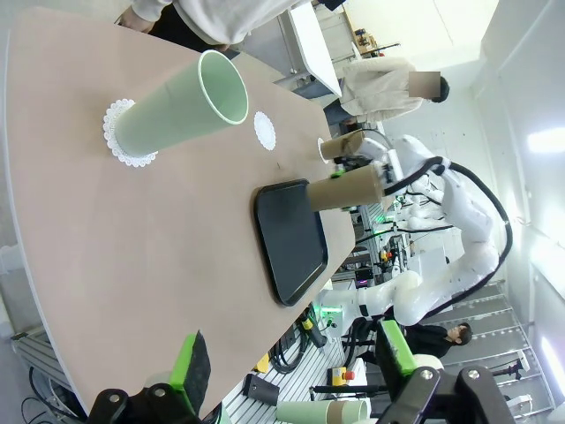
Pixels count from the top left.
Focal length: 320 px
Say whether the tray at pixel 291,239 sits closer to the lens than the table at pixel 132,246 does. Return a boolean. false
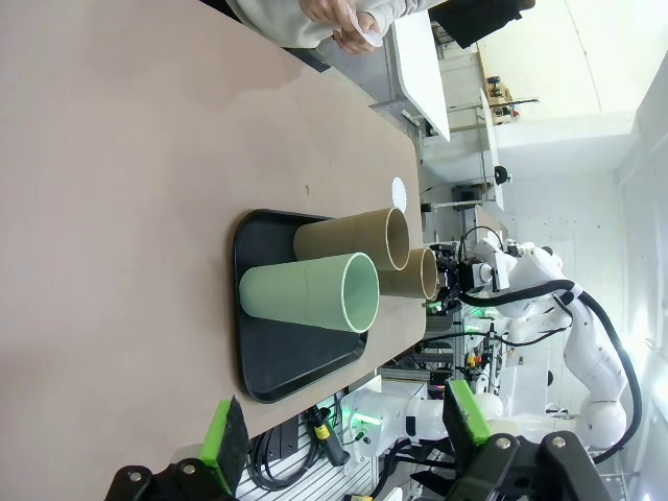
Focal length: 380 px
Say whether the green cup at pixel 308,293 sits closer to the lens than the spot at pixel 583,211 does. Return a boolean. true
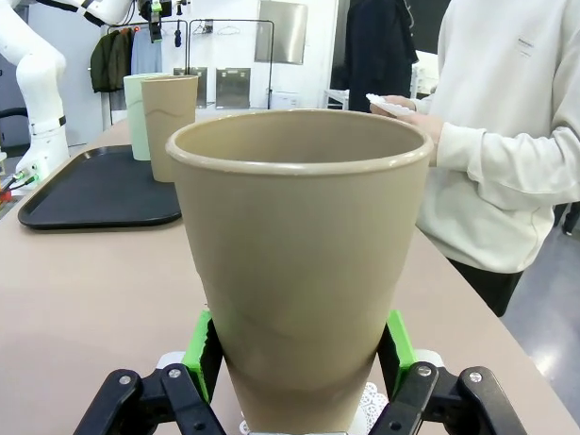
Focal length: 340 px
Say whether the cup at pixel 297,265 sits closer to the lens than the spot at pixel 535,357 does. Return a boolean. true
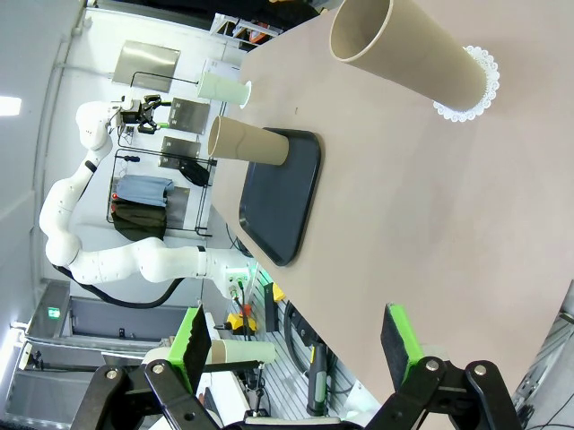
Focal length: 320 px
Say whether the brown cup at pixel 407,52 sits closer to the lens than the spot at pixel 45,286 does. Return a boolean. true
